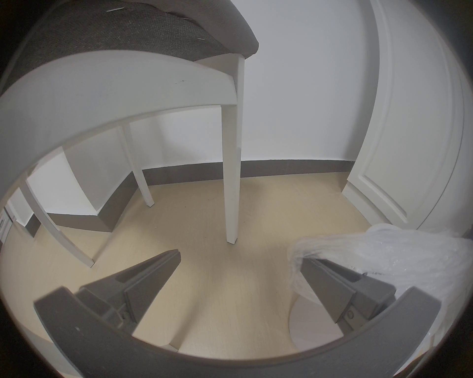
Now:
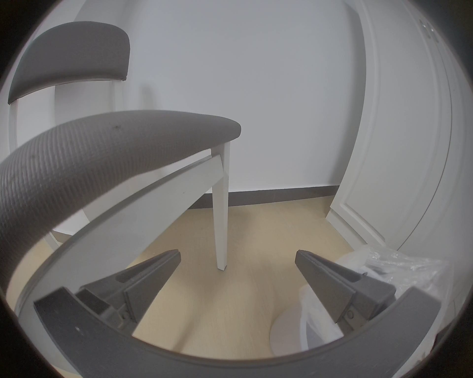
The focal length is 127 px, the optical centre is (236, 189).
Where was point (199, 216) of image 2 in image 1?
[207, 188]
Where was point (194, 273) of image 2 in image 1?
[200, 247]
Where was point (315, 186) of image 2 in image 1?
[330, 159]
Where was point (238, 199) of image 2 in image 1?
[250, 168]
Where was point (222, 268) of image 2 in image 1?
[233, 241]
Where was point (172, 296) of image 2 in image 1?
[174, 274]
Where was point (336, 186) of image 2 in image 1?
[351, 162]
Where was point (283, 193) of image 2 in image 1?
[296, 165]
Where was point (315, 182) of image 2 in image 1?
[330, 155]
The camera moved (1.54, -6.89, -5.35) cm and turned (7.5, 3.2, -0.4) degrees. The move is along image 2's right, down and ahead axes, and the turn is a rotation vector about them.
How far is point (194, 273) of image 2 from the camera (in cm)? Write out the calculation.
Match in image 1: (200, 247)
Lens distortion: too large to triangulate
Estimated depth ≈ 37.3 cm
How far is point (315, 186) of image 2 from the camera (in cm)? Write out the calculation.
Match in image 1: (330, 159)
Lens distortion: too large to triangulate
Estimated depth ≈ 78.3 cm
